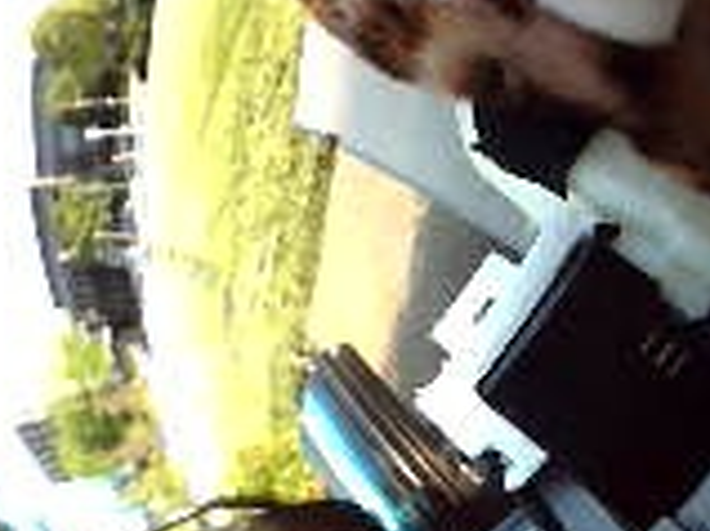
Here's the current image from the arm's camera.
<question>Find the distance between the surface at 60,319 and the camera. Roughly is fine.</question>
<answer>~558 centimeters</answer>
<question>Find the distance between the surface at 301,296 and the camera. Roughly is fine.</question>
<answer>~199 centimeters</answer>
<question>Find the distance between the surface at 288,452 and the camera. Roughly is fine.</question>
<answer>~188 centimeters</answer>
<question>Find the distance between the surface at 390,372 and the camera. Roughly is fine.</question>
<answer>~146 centimeters</answer>
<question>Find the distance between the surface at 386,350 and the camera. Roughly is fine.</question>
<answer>~145 centimeters</answer>
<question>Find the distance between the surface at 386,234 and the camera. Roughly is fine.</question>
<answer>~132 centimeters</answer>
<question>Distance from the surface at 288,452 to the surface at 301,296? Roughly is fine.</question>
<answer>~96 centimeters</answer>
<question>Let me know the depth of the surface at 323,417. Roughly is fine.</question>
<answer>~36 centimeters</answer>
